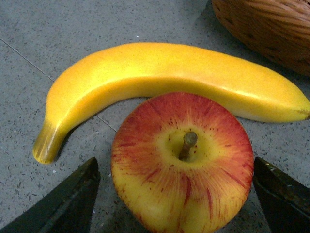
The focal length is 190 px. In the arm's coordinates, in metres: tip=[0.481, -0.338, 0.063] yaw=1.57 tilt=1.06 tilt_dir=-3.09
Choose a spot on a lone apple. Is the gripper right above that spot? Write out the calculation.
Lone apple: pixel (182, 160)
Spot straight below the gripper: (171, 160)
Offset right in the image ≈ 0.004 m
Offset up in the image ≈ -0.006 m
Image right, in the arm's axes = (cos(yaw), sin(yaw)) = (cos(1.57), sin(1.57)) = (0.001, 1.000)
Image up, in the arm's axes = (-sin(yaw), cos(yaw)) = (-1.000, 0.001)
Move = offset right × image right + offset up × image up = 0.004 × (0.001, 1.000) + (-0.006) × (-1.000, 0.001) = (0.006, 0.004) m
New position = tip + move = (0.481, -0.338) + (0.006, 0.004) = (0.487, -0.334) m
Length of the move = √(0.006² + 0.004²) = 0.007 m
Lined up (within 0.02 m)? 0.007 < 0.02, so yes
